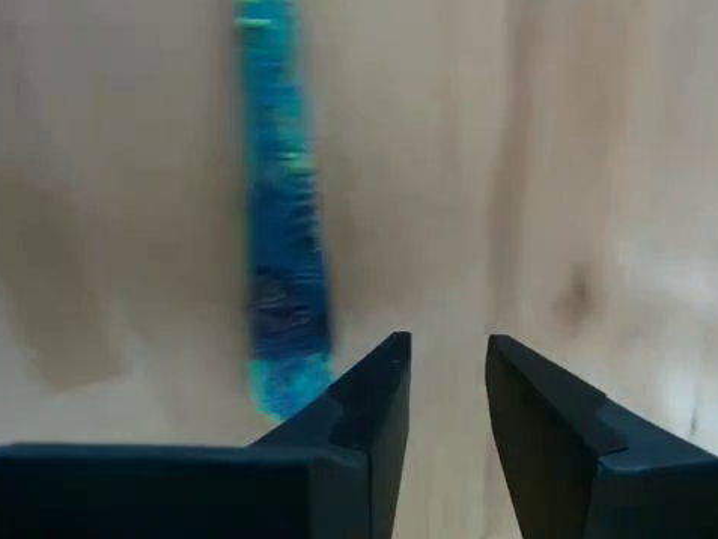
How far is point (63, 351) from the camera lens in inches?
3.98

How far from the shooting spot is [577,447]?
0.195ft

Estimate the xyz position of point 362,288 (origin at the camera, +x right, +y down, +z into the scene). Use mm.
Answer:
(1, 4, 115)

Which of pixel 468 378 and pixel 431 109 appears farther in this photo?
pixel 468 378

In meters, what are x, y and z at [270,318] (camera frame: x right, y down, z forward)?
(-0.019, 0.011, 0.110)

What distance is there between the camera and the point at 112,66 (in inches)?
3.43

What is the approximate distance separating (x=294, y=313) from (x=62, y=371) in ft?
0.154

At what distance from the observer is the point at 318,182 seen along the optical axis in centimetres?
10.4

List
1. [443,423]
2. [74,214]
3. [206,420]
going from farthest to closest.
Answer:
[443,423] → [206,420] → [74,214]

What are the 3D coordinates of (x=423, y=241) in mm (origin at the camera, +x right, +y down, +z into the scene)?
(16, -7, 116)

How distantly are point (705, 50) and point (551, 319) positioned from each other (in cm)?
8.4

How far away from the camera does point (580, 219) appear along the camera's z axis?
0.128 metres

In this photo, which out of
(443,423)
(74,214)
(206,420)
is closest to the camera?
(74,214)

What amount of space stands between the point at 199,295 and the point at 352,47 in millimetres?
60

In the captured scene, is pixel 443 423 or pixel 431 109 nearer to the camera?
pixel 431 109

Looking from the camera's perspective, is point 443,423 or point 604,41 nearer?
point 604,41

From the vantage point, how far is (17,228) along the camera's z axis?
0.092m

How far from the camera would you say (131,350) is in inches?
4.13

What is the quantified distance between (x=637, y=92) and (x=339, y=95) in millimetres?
79

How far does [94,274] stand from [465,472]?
116 millimetres

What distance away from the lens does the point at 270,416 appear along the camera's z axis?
4.69 inches

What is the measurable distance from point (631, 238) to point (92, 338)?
0.457 feet

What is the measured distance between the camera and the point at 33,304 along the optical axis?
9.7 cm
